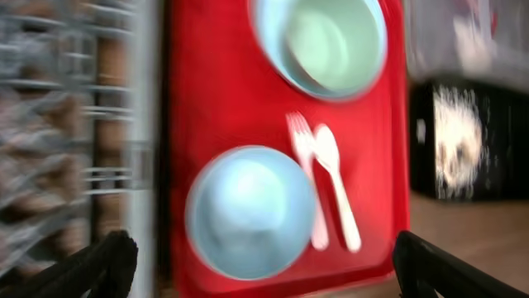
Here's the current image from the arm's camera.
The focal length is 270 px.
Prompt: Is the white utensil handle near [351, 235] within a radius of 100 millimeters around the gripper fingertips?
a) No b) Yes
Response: a

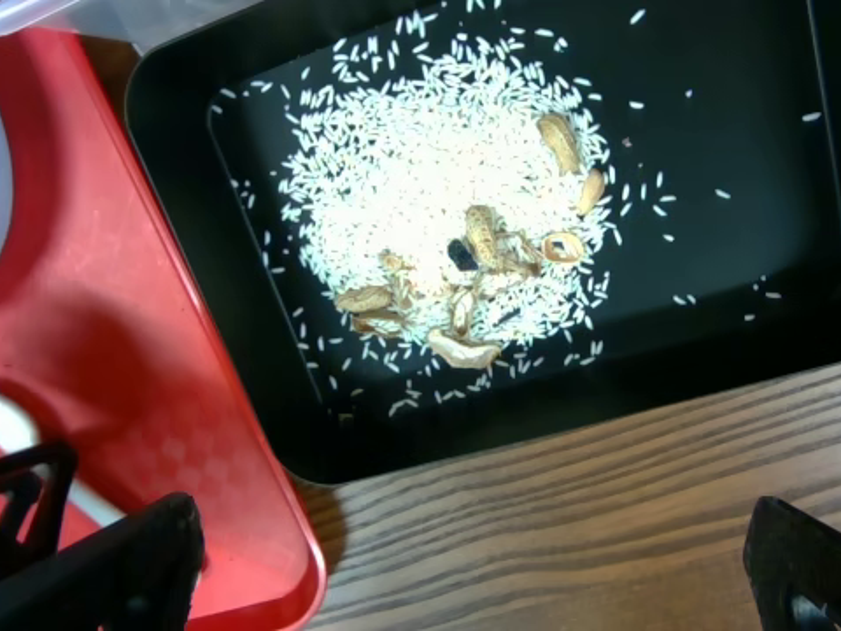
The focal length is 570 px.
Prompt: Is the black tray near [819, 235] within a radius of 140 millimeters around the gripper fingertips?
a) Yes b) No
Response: b

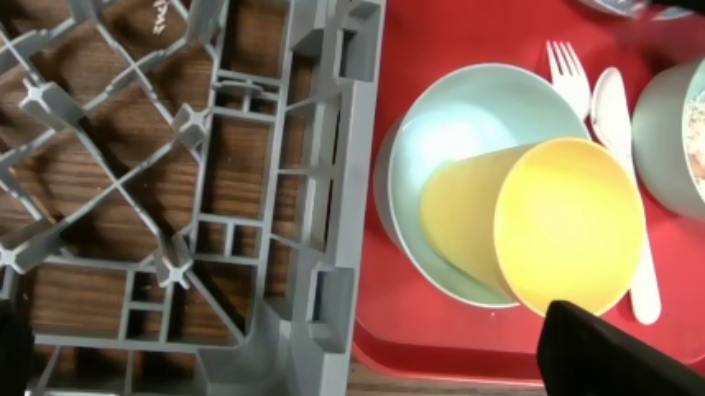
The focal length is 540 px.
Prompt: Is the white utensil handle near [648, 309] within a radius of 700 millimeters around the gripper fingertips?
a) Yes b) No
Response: a

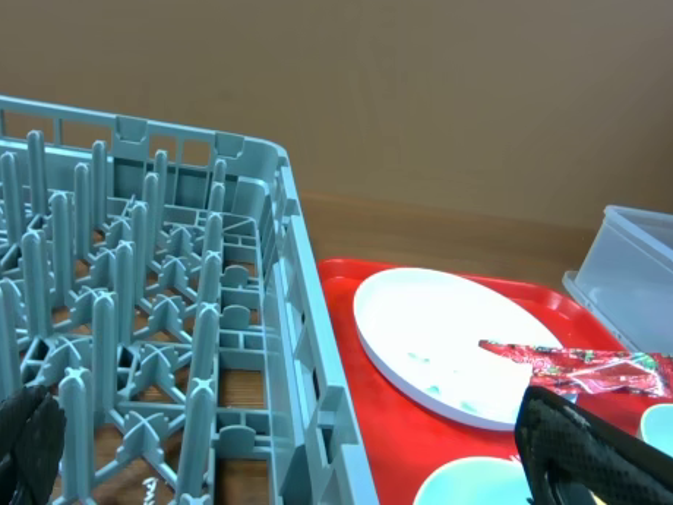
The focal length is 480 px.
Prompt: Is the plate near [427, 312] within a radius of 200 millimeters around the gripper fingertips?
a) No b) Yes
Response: a

